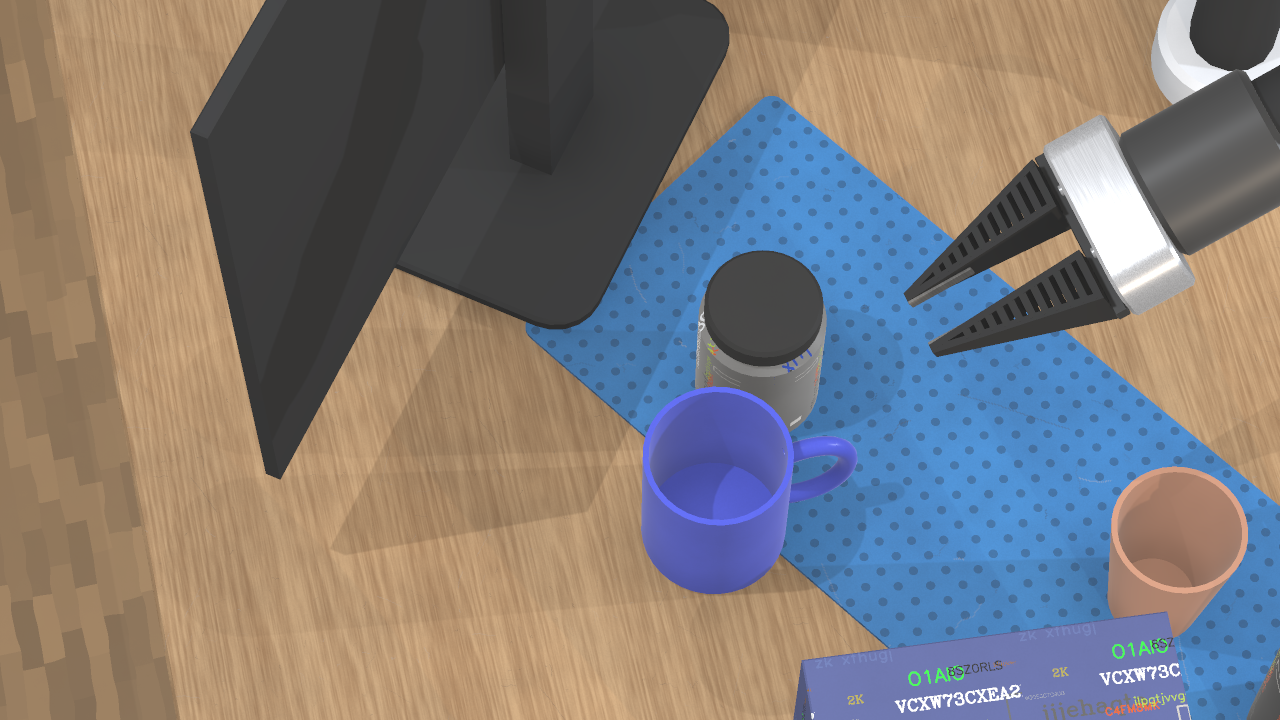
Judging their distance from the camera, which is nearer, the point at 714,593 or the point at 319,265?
the point at 319,265

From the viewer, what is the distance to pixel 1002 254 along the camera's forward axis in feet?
5.300

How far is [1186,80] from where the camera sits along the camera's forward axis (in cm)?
193.6

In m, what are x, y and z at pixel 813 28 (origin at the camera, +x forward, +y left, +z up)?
(1.986, -0.097, 0.186)

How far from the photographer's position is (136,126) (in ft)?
6.417

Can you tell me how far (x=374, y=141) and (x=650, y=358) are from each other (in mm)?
282

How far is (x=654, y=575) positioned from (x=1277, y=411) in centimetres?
34.5

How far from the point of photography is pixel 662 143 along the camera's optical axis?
1.940m

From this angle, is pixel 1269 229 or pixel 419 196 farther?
pixel 1269 229

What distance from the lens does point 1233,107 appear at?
1.558 meters

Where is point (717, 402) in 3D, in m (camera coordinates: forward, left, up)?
(1.796, -0.039, -0.022)

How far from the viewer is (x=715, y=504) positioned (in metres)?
1.856

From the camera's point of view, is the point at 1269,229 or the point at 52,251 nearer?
the point at 1269,229

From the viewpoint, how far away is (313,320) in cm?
168.9

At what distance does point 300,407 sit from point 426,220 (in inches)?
8.65

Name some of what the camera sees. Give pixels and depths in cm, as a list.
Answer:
- jar (763, 332): 178.6 cm
- mug (723, 479): 186.2 cm

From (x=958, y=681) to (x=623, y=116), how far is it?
471 millimetres

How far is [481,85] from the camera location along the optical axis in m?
1.819
